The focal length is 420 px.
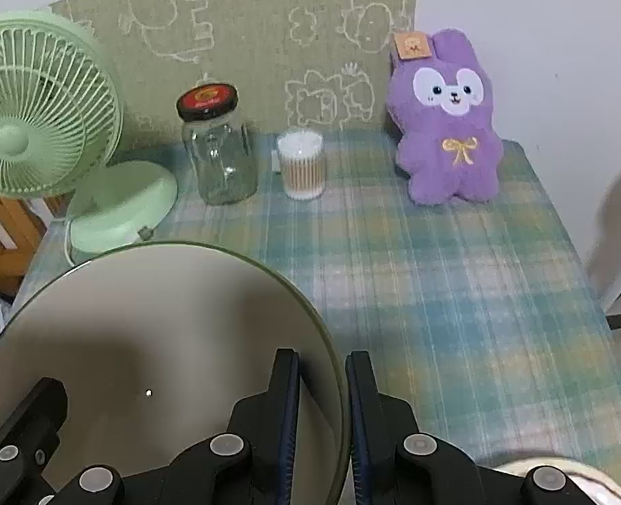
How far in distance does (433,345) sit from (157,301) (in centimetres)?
29.5

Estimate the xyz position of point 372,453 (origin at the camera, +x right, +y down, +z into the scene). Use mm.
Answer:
(12, 39, 75)

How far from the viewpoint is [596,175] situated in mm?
643

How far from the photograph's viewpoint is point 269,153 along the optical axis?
1.936 ft

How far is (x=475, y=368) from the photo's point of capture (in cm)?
35.7

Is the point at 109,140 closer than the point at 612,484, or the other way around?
the point at 612,484

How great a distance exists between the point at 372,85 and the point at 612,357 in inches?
17.92

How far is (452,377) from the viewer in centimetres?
35.4

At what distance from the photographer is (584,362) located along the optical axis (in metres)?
0.343

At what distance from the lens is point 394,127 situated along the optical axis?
0.595 meters

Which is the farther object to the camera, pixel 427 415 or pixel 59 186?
pixel 59 186

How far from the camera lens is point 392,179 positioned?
53.7cm

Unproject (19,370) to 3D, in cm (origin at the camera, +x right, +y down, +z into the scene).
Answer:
(-10.3, 4.2, 11.9)

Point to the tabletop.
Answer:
[459,295]

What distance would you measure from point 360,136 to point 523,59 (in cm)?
26.9

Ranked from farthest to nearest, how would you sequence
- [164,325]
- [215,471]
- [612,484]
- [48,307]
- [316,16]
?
1. [316,16]
2. [612,484]
3. [164,325]
4. [48,307]
5. [215,471]

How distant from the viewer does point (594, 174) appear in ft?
2.111

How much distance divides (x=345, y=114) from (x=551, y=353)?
41.8cm
